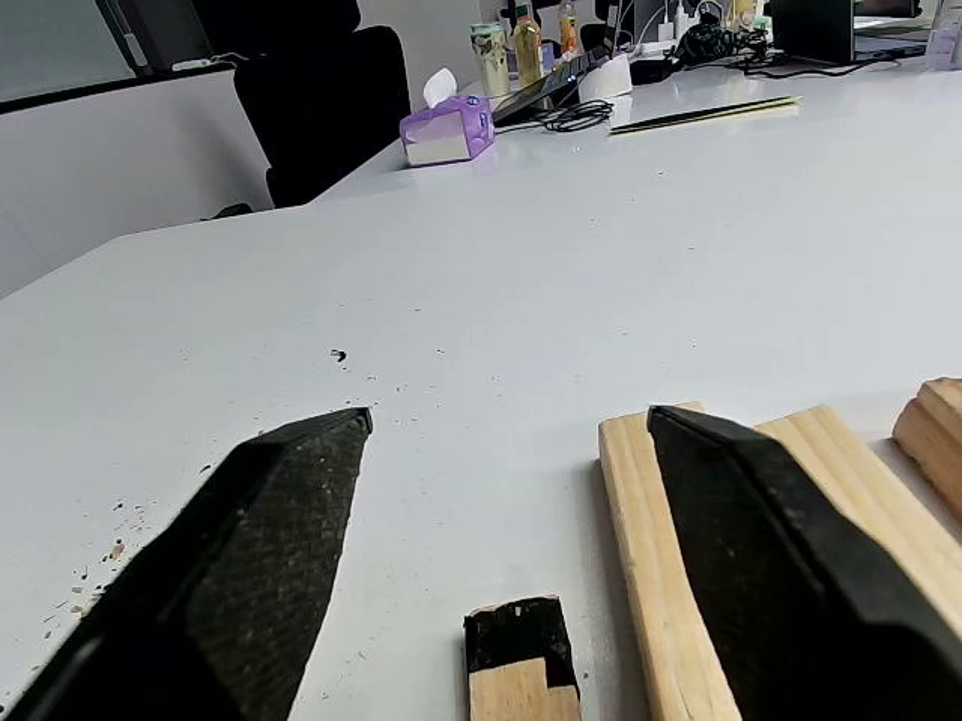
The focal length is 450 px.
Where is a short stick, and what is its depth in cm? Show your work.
Position in the image: (514, 670)
Opposite edges: (466, 666), (569, 657)
Size in the image = sqrt((569 - 466)**2 + (666 - 657)**2) = 103 px
Physical size ~ 2.5 cm
Distance from the camera = focal length * physical size / size in the image = 450 * 2.5 / 103 = 10.9 cm
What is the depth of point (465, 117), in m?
0.592
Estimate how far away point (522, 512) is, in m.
0.156
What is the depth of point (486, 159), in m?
0.644
